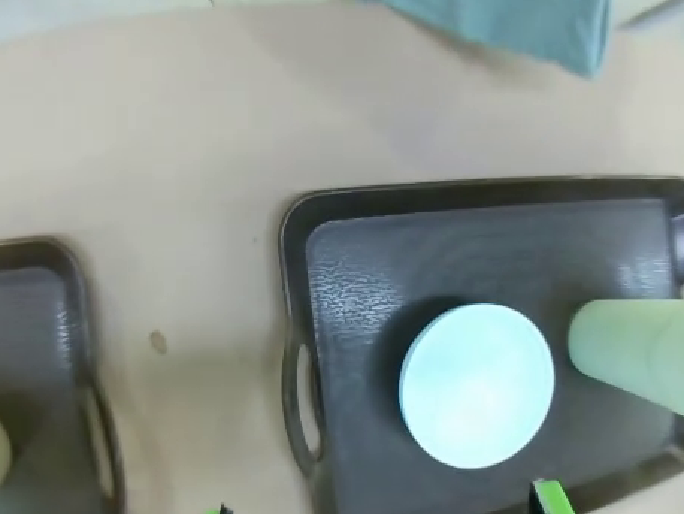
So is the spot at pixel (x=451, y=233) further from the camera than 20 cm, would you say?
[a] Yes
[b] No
[a]
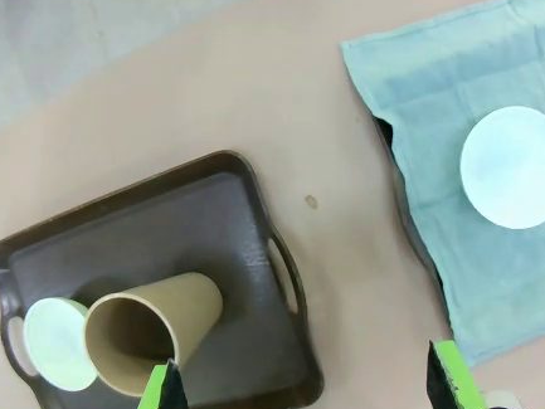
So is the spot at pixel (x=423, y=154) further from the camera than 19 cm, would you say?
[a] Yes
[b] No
[a]
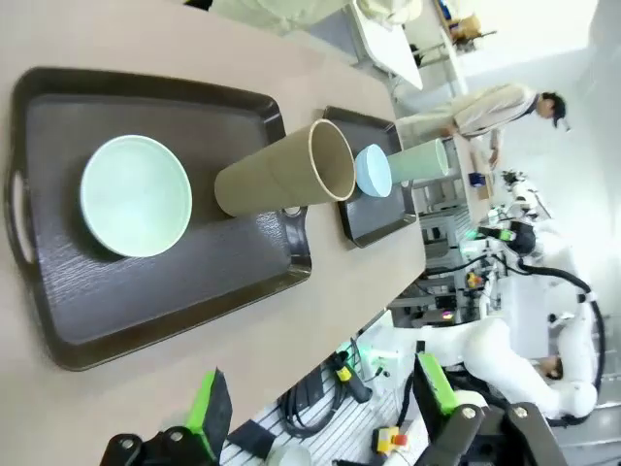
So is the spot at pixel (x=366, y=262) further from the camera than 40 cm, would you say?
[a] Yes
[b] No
[a]
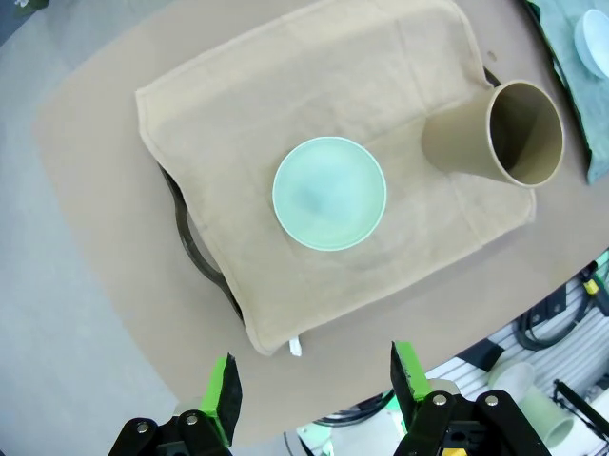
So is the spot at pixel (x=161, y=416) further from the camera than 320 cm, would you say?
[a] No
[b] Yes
[a]
